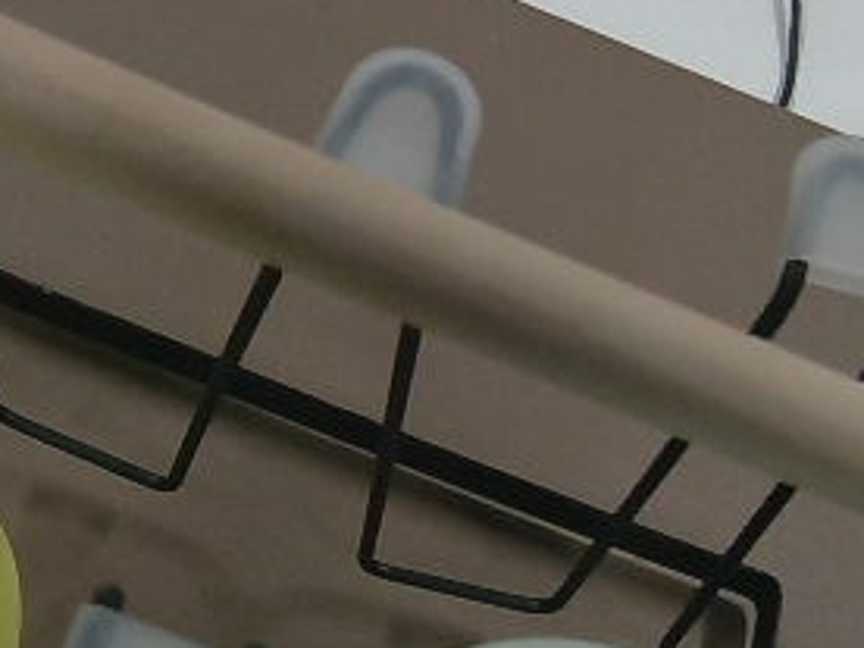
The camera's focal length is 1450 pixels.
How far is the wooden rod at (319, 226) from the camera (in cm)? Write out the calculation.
Physical size ~ 1.2 cm
Opposite edges: (300, 272), (343, 171)
Size in the image = sqrt((343 - 300)**2 + (272 - 171)**2) = 110 px
Distance from the camera = focal length * physical size / size in the image = 1450 * 1.2 / 110 = 15.8 cm
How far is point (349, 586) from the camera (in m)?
0.33
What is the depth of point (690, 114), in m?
0.42
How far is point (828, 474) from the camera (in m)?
0.16
